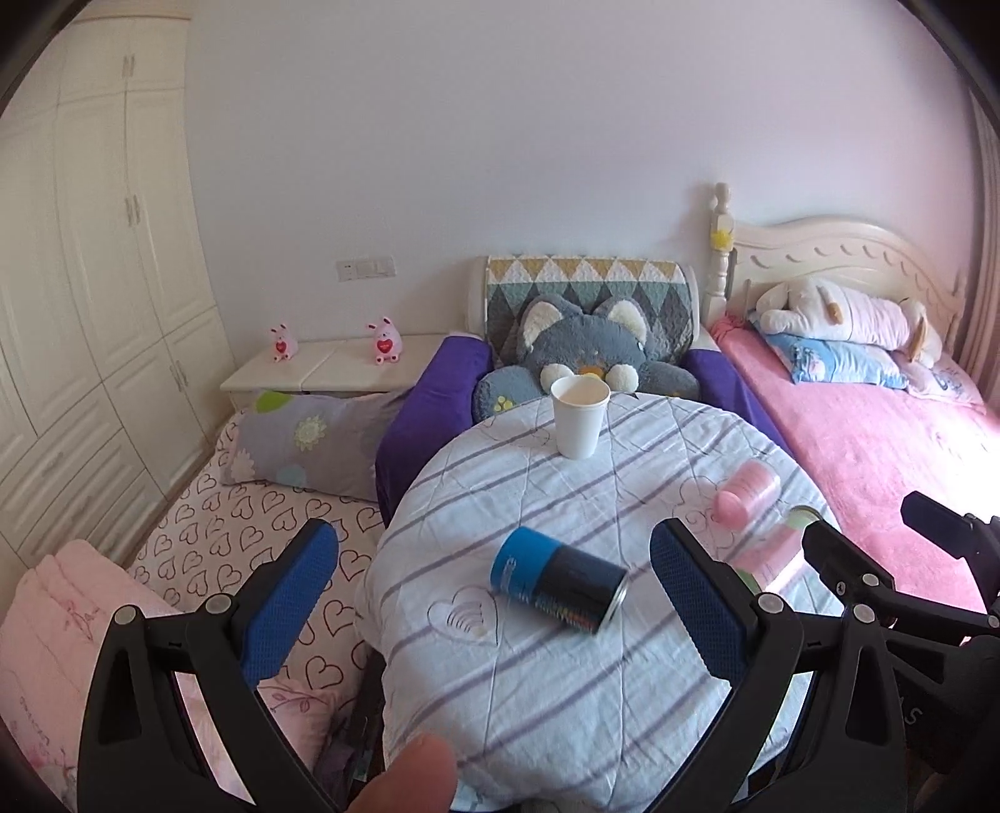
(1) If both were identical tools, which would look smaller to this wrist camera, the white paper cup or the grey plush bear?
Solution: the grey plush bear
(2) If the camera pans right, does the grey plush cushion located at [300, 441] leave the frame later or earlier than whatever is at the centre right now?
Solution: earlier
